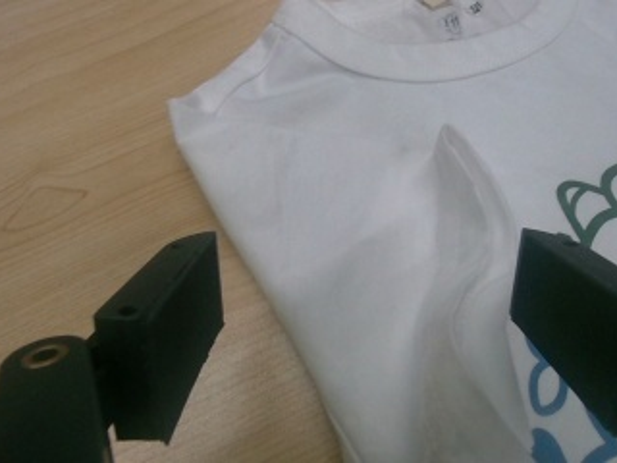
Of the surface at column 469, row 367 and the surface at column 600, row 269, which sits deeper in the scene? surface at column 469, row 367
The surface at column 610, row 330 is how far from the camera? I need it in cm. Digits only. 6.8
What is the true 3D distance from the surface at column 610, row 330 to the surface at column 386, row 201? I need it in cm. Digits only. 9.5
